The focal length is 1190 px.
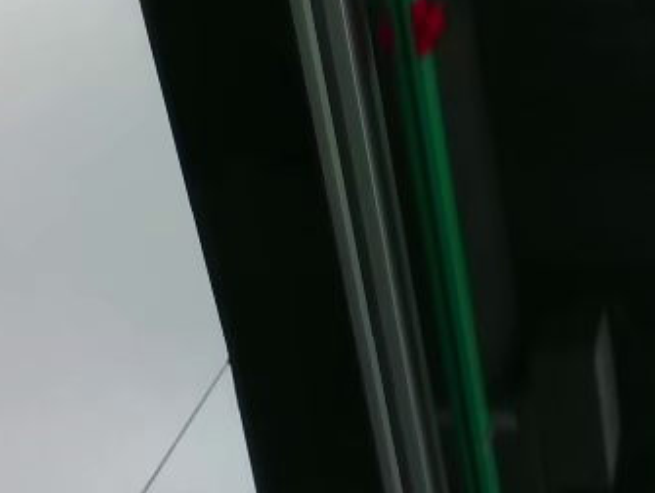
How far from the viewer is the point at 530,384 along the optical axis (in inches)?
82.02

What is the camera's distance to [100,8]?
2.726 feet

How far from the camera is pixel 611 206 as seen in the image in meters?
1.995

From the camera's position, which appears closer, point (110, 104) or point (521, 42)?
point (110, 104)

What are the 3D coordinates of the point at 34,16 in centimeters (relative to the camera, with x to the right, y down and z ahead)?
(-18.8, -14.8, 75.0)

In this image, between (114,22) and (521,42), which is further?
(521,42)

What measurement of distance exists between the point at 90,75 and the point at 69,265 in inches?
5.51

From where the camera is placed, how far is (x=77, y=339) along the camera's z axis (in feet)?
2.492

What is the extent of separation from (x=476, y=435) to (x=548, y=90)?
568 millimetres

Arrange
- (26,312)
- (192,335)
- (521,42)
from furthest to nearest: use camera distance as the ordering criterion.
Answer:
(521,42), (192,335), (26,312)

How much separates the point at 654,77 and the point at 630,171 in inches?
6.35

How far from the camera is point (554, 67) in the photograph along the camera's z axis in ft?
6.285

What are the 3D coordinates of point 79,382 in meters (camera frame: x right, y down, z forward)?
(-0.158, 0.087, 0.759)

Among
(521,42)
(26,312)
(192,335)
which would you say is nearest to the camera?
(26,312)

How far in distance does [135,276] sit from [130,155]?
0.287 ft

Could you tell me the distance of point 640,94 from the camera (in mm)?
1902

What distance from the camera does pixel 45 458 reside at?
71.7 cm

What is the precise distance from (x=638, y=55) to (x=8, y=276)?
1.392 m

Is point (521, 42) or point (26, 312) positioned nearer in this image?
point (26, 312)

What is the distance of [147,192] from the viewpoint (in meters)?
0.868

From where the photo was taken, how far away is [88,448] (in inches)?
30.08

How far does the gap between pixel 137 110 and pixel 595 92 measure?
1.201 m

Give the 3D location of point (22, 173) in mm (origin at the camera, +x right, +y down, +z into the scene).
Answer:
(-186, -45, 719)
